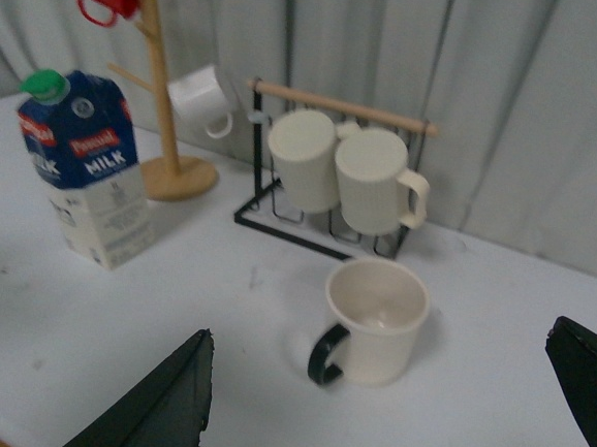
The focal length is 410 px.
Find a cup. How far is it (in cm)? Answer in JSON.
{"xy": [377, 300], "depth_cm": 42.9}
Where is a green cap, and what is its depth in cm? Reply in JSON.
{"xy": [46, 85], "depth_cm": 35.4}
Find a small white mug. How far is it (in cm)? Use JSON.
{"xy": [202, 97], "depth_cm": 52.0}
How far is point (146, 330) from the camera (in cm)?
41.2
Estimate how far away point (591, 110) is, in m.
0.42
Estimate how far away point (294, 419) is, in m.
0.35
